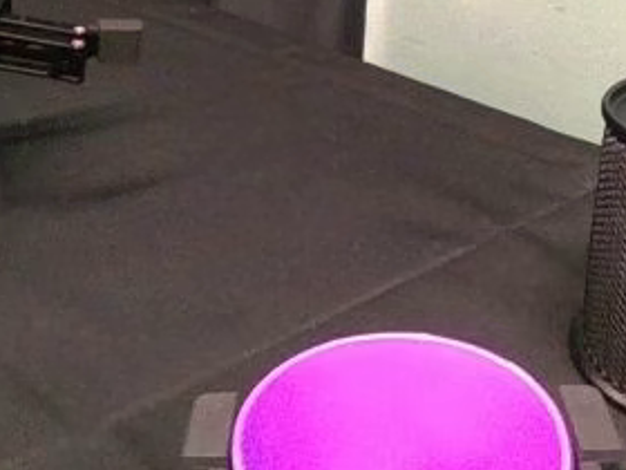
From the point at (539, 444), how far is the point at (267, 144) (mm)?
Approximately 369 mm.
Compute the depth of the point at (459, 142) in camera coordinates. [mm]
Approximately 513 mm.
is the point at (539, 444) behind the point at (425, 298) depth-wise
No.
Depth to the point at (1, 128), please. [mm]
Approximately 520 mm.
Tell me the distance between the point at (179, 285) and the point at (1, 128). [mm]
Approximately 214 mm.
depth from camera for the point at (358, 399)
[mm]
Approximately 171 mm.
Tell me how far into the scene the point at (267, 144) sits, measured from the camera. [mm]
Approximately 507 mm.
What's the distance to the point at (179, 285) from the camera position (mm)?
Approximately 371 mm.
